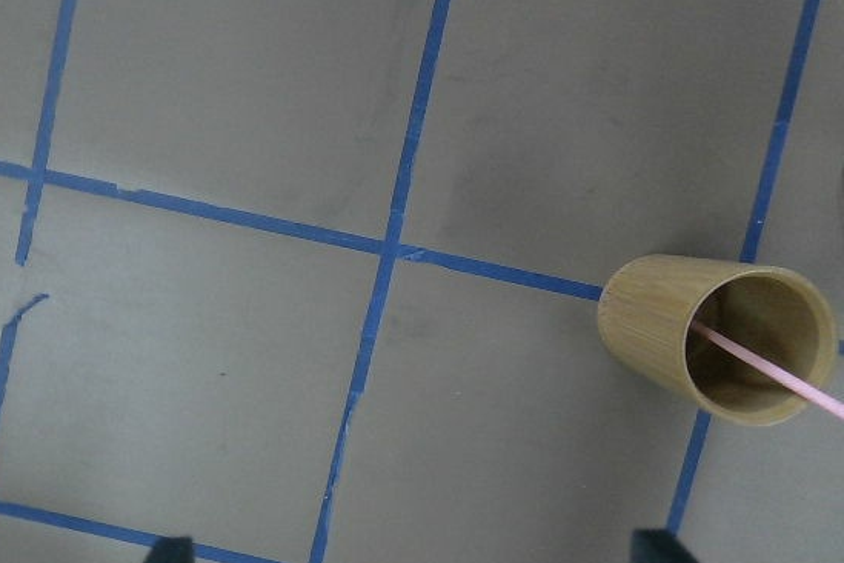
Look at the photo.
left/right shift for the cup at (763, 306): right by 22 cm
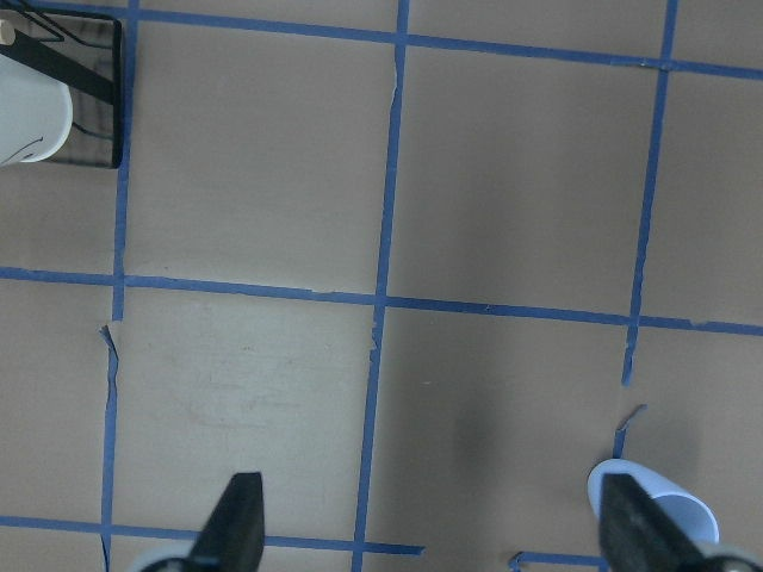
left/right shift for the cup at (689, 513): right by 24 cm
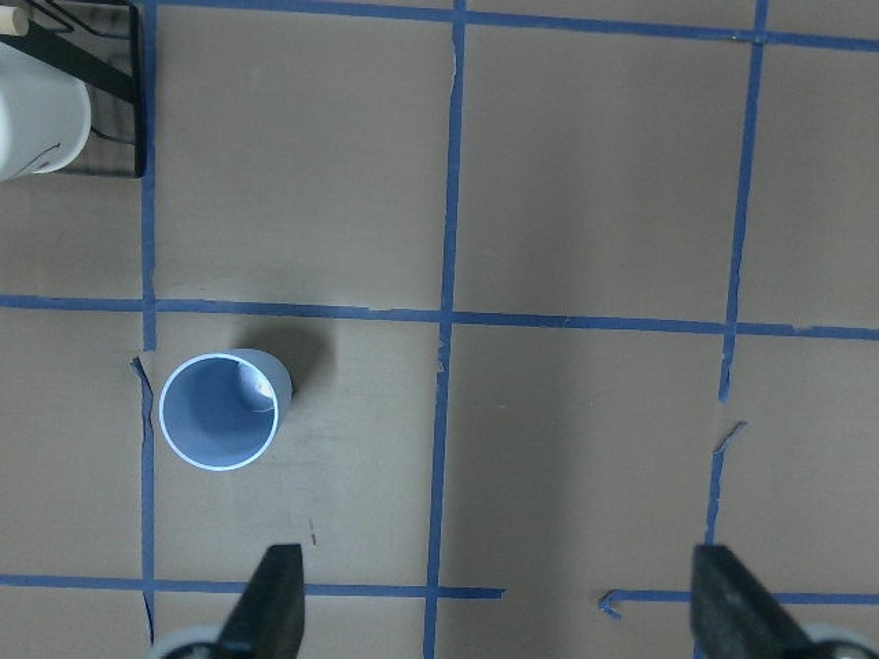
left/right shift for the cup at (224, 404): left by 19 cm
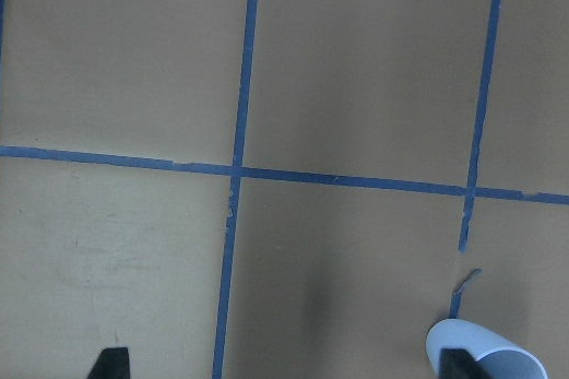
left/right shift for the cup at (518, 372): right by 24 cm
